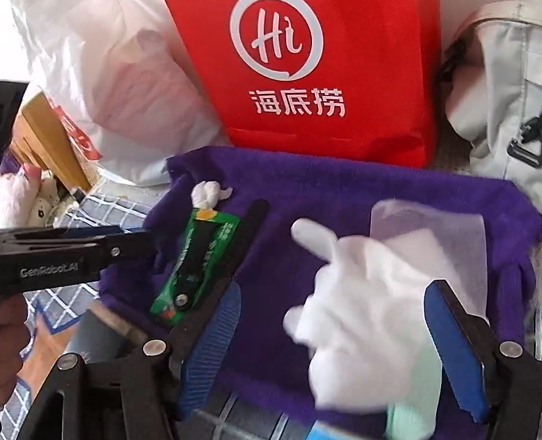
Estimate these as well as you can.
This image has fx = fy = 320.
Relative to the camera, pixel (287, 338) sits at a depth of 232 millimeters.
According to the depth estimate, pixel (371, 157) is 277 millimeters from the camera.
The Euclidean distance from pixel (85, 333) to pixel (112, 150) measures 212 millimeters.
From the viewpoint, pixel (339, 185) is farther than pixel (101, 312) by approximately 60 millimeters.
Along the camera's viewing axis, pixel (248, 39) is 240 millimeters out.
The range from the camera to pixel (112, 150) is 344 millimeters.
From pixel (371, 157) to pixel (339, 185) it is 39 millimeters.
